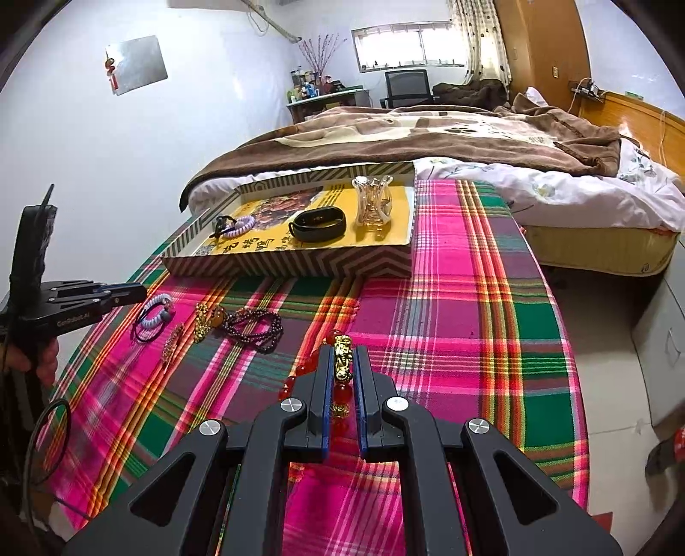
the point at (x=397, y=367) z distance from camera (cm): 17
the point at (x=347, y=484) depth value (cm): 11
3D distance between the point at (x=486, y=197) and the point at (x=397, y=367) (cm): 28
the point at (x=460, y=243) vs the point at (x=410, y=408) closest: point at (x=410, y=408)
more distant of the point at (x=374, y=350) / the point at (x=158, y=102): point at (x=158, y=102)
